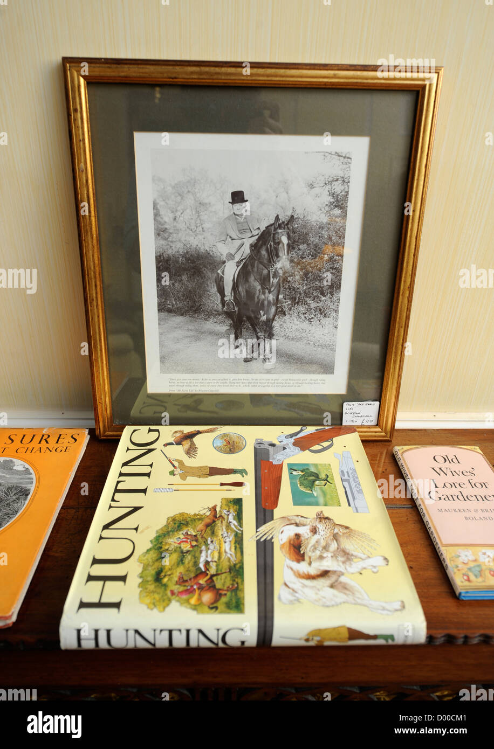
Tell me: the hunting book at (240, 545) or the point at (366, 283), which is nearer the camera? Tell me briefly.
The closer one is the hunting book at (240, 545).

Tell me the distance from the camera to the framed photograph at (249, 238). Tell me briefly.
I'd estimate 0.71m.

In this picture, how far from the camera is the black and white photograph at (249, 260)? Tell me briefly.
I'd say 0.72m.

Estimate depth: the point at (244, 474). Tell me briefly.
Estimated at 0.71m.

For this image, determine the depth of the point at (464, 231). Tell me briefly.
Estimated at 0.75m.

does the gold picture frame sit further than 0.39m away from the lens
Return a boolean.
true

